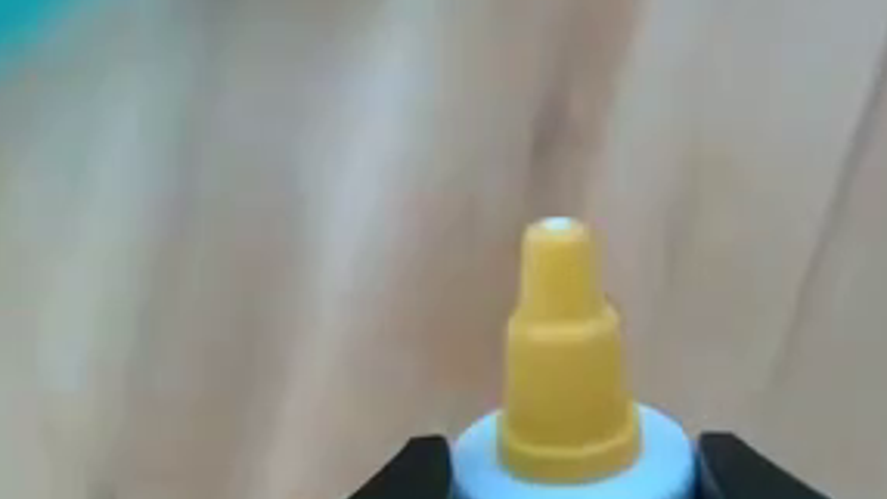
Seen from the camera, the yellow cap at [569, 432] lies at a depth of 9.8 cm.
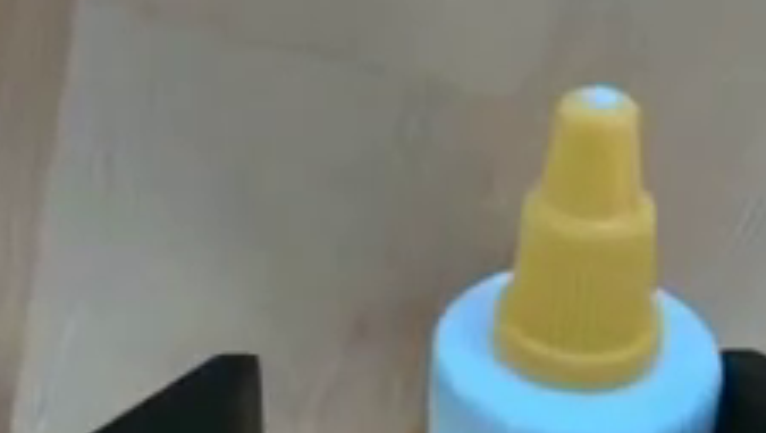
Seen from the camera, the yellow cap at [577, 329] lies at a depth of 9.4 cm.
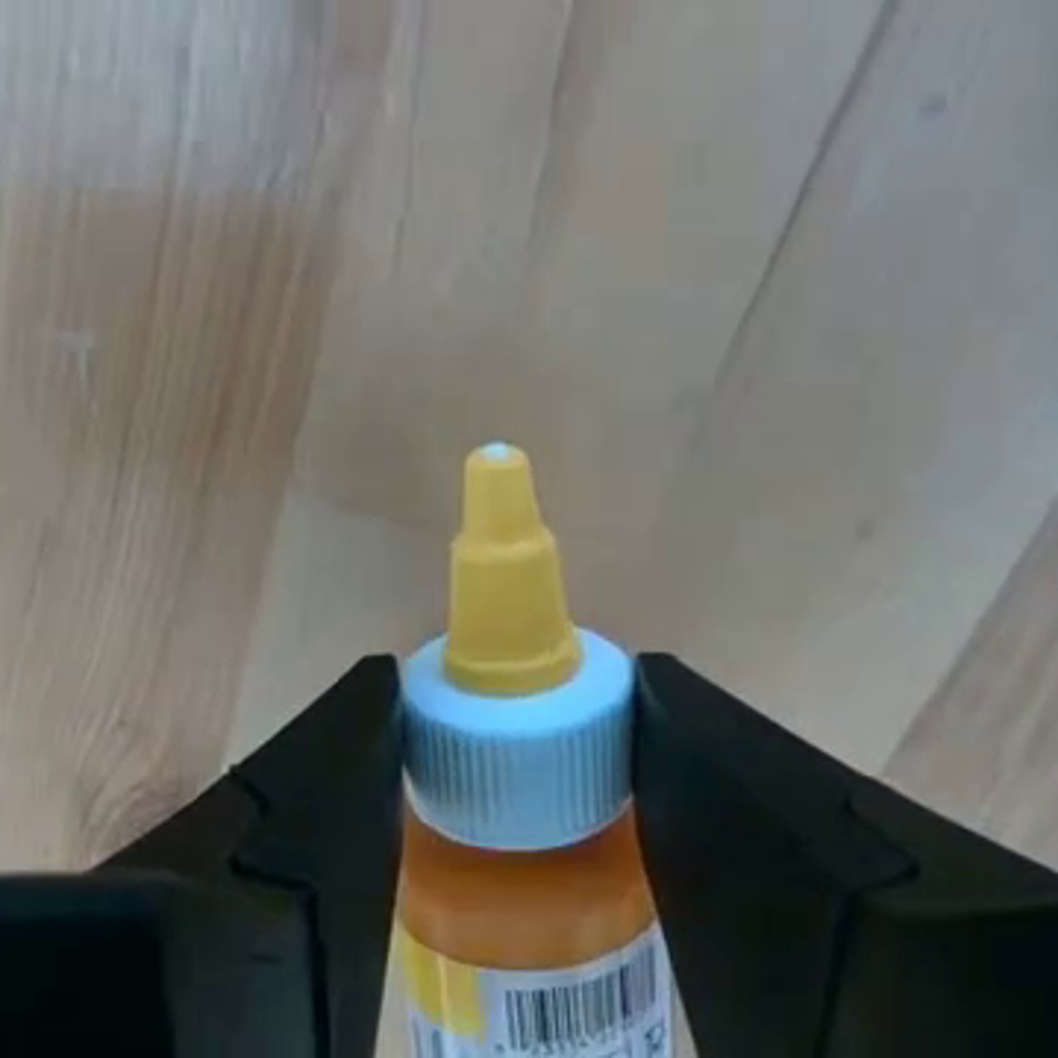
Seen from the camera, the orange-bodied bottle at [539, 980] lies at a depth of 10.3 cm.
